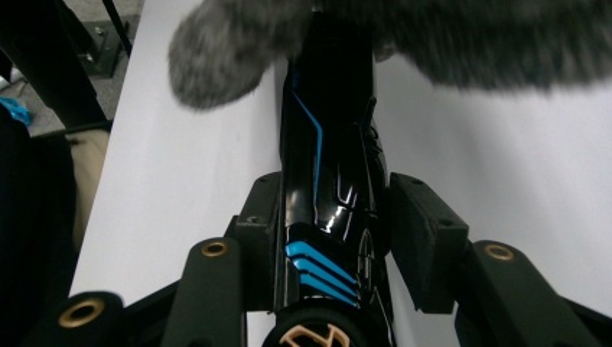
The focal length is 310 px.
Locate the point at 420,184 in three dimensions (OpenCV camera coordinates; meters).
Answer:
(0.033, 0.003, 0.090)

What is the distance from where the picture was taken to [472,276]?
64mm

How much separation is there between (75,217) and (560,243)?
1.023ft

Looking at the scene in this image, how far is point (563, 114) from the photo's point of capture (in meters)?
0.162

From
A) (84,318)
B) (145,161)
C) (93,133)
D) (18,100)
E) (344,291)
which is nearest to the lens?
(84,318)

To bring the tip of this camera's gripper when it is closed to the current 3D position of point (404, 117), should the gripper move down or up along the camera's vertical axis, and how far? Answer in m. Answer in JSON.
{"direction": "up", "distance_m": 0.035}

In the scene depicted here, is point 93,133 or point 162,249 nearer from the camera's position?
point 162,249

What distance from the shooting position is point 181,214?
141mm

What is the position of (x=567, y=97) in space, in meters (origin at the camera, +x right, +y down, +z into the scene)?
(0.141, -0.041, 0.168)

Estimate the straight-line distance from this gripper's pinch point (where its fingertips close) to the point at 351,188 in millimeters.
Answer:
29

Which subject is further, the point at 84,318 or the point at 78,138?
the point at 78,138

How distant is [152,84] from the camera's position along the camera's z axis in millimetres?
179

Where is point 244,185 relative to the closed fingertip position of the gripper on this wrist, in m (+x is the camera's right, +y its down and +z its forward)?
(-0.037, -0.001, 0.034)

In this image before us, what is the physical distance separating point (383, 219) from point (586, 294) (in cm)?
10.0

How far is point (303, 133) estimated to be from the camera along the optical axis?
8.9 centimetres

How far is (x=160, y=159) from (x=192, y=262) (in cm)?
10.6

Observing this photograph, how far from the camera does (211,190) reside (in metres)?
0.146

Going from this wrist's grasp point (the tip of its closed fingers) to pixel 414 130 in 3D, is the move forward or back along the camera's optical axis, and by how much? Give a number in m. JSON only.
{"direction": "forward", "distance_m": 0.046}

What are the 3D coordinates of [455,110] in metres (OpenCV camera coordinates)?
(0.079, -0.033, 0.165)

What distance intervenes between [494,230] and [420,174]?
39 mm

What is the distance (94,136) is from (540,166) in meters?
0.336

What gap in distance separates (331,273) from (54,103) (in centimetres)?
48.8

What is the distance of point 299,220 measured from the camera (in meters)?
0.079

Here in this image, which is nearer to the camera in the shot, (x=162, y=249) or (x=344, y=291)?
(x=344, y=291)

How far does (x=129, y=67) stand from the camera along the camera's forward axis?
0.613 ft

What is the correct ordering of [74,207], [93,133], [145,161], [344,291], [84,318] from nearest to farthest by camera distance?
1. [84,318]
2. [344,291]
3. [145,161]
4. [74,207]
5. [93,133]

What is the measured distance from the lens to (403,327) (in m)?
0.117
